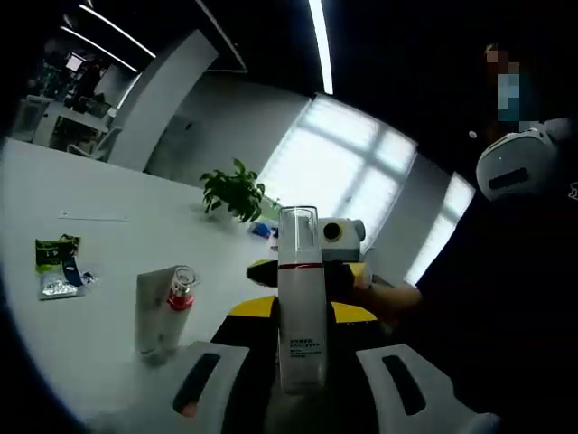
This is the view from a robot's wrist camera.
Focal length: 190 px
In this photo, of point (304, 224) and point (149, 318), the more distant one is point (149, 318).
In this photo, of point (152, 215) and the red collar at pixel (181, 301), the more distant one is point (152, 215).
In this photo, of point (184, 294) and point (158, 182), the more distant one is point (158, 182).
